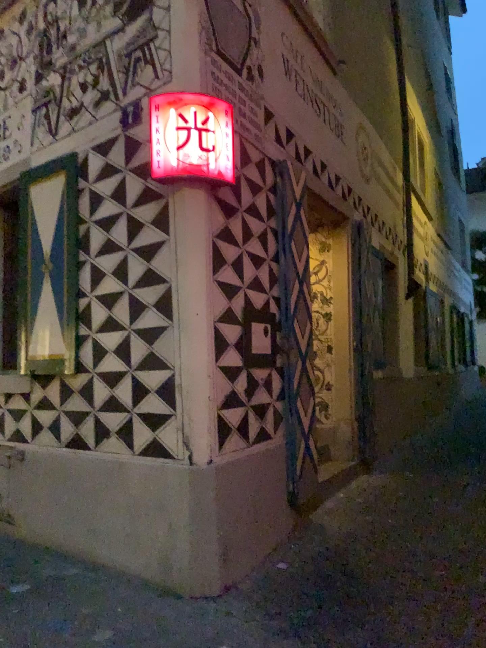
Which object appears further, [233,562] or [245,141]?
[245,141]

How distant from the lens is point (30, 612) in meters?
2.83

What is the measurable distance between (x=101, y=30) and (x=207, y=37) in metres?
0.96

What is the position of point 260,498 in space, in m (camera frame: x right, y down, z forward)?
(0.13, 1.22, 3.61)

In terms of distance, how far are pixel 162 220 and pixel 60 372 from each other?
1424mm

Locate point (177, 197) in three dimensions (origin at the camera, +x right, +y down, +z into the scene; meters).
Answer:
(-0.40, -0.73, 3.27)

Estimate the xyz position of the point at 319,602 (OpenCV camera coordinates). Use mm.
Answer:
(423, 1570, 2947)

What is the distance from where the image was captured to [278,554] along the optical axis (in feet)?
11.7

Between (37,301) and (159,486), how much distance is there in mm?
1733

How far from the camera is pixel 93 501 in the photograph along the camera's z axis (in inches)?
143

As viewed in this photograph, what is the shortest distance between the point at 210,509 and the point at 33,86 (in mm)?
3651

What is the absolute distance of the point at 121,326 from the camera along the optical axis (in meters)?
3.57

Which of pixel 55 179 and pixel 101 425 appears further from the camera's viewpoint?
pixel 55 179

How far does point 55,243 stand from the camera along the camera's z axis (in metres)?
4.05

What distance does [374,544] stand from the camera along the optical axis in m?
3.71

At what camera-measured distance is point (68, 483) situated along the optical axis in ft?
12.6

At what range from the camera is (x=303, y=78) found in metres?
4.97

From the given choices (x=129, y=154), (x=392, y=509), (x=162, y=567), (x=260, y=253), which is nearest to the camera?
(x=162, y=567)

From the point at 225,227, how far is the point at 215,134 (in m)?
0.58

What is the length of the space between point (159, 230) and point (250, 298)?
0.77 meters

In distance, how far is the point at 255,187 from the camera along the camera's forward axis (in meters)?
3.87

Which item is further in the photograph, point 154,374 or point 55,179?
point 55,179

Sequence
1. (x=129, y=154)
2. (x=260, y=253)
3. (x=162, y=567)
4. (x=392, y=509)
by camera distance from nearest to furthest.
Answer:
1. (x=162, y=567)
2. (x=129, y=154)
3. (x=260, y=253)
4. (x=392, y=509)
